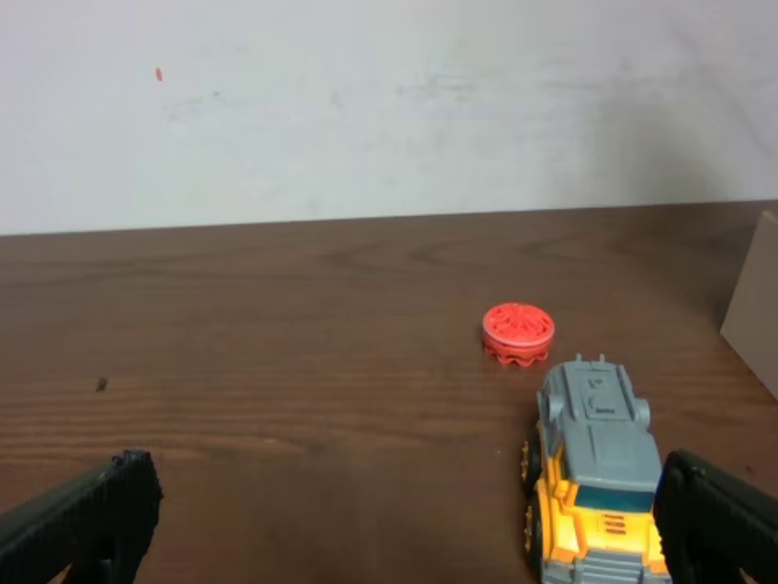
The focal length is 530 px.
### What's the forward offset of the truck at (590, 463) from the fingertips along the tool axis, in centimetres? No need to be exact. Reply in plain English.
For the fingertips to be even with the truck at (590, 463), the arm must advance 10 centimetres.

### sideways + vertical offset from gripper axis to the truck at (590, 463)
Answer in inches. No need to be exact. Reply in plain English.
The alignment correction needed for the truck at (590, 463) in the gripper frame is 3 inches right and 4 inches down.

